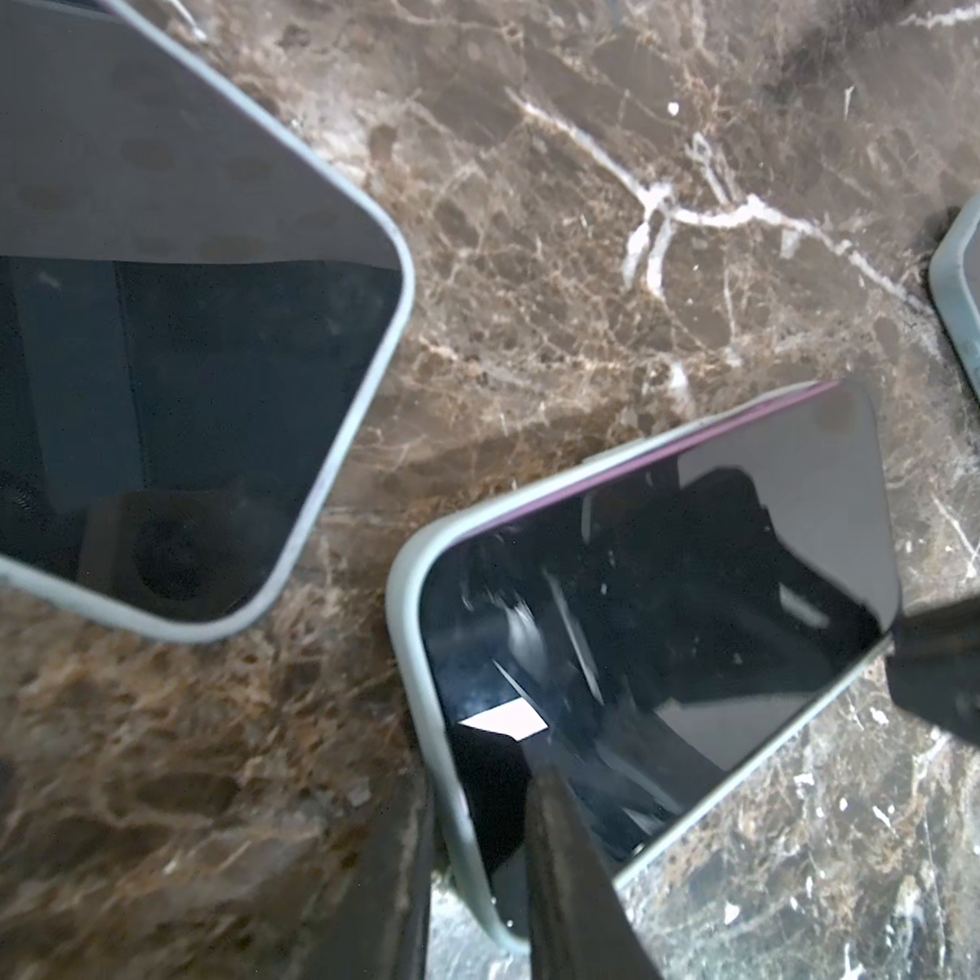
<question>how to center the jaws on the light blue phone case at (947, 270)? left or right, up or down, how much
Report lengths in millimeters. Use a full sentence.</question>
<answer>To aim the arm at the light blue phone case at (947, 270), jog it 184 millimetres right and 63 millimetres up.</answer>
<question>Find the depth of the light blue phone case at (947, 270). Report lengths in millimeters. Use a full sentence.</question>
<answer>The light blue phone case at (947, 270) sits 210 millimetres from the camera.</answer>
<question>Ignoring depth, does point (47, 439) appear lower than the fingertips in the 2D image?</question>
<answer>No.</answer>
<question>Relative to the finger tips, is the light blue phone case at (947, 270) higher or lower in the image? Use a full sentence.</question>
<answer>The light blue phone case at (947, 270) is higher in the image.</answer>
